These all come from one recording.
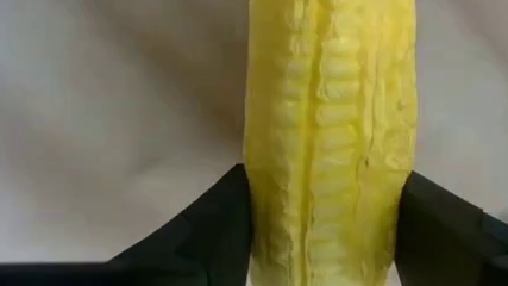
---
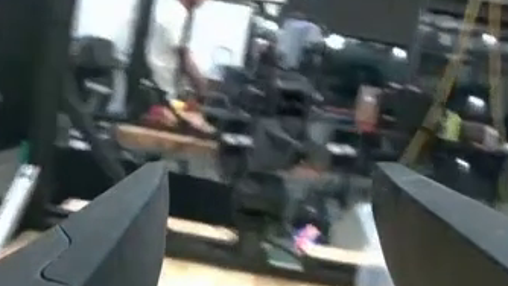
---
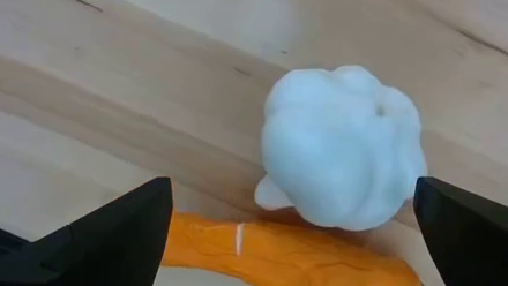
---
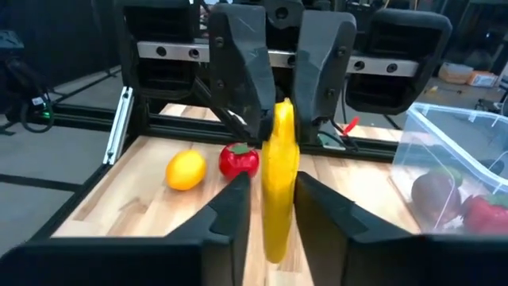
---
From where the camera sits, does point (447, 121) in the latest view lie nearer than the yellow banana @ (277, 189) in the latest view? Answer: No
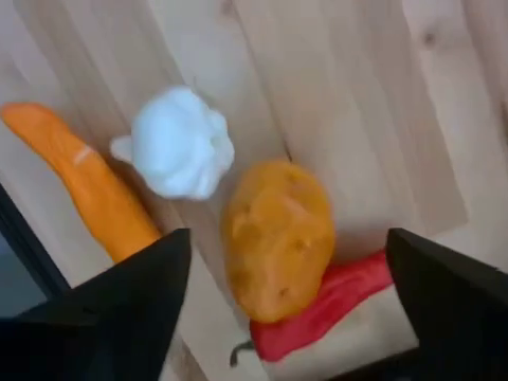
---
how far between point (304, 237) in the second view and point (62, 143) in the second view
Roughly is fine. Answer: Around 445 millimetres, point to point.
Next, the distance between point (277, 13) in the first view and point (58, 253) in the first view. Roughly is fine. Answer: My estimate is 109 millimetres.
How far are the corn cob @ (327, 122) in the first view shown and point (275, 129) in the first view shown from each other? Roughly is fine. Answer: Somewhere around 11 millimetres.
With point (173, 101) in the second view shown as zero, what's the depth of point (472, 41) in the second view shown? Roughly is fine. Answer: Point (472, 41) in the second view shown is farther by 1562 millimetres.
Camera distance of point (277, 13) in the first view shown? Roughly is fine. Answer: 78 millimetres, roughly.
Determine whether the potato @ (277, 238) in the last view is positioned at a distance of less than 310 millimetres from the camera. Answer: Yes
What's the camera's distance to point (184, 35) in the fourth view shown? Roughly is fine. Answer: I'd say 158 millimetres.
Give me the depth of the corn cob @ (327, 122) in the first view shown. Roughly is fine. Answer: Around 79 millimetres.
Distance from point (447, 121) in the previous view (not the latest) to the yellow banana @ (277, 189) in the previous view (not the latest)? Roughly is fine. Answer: roughly 521 millimetres
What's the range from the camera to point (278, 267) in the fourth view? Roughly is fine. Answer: Around 319 millimetres.
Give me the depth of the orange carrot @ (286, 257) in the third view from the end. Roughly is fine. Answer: The camera is 152 millimetres from the orange carrot @ (286, 257) in the third view from the end.
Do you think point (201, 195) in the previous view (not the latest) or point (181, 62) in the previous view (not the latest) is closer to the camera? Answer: Point (181, 62) in the previous view (not the latest) is nearer the lens.
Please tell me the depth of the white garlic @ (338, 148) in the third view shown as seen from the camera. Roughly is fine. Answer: The camera is 110 millimetres from the white garlic @ (338, 148) in the third view shown.
